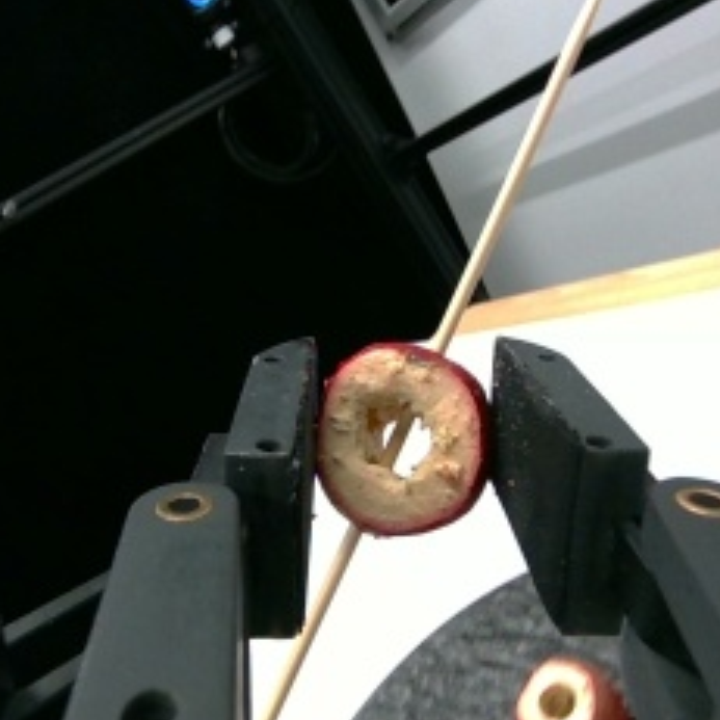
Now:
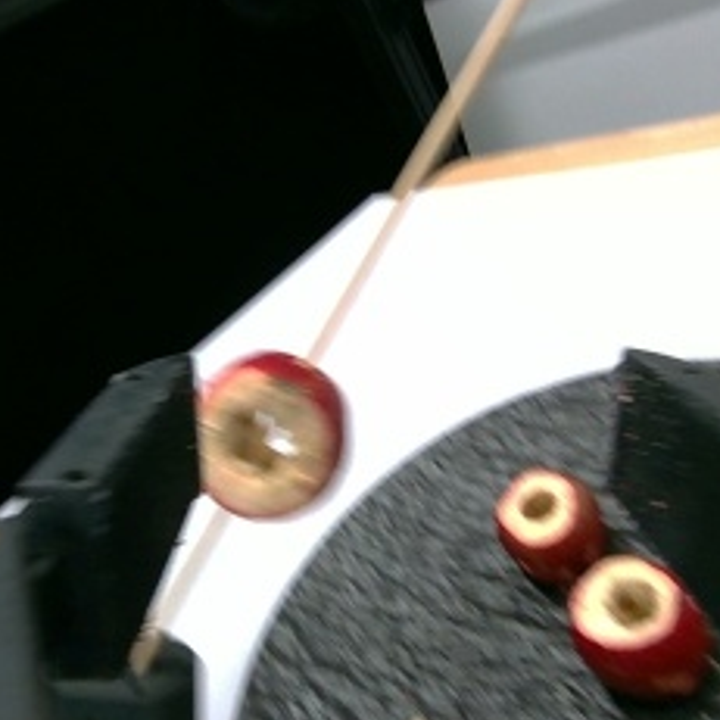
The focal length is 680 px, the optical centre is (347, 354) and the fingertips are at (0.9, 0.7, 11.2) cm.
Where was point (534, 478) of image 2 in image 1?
[553, 669]
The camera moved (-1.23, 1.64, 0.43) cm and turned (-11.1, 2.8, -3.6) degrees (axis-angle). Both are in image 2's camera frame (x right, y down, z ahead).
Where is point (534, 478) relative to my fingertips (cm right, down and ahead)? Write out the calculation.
Match in image 1: (553, 669)
Lens distortion: small
With the camera's turn undone = (553, 669) rotated by (11.1, -2.8, 3.6) degrees = (490, 528)
Disparity in y = 528 - 478 = 50 px
Pixels from centre = 528 - 354 = 174 px
Depth = (focal length * move down - pixels from centre * move ahead) / disparity = (680 * 1.64 - 174 * 0.43) / 50 = (1115.2 - 74.82) / 50 = 1040.38 / 50 = 20.8 cm
Right of the camera = (x - centre x) * depth / focal length = (534 - 347) * 20.8 / 680 = 5.7 cm
Down from the camera = (y - centre y) * depth / focal length = (478 - 354) * 20.8 / 680 = 3.8 cm
Offset = (right, down, depth) - fingertips = (5.7, 3.8, 20.8) - (0.9, 0.7, 11.2) = (4.8, 3.1, 9.6) cm
Between the fingers? no
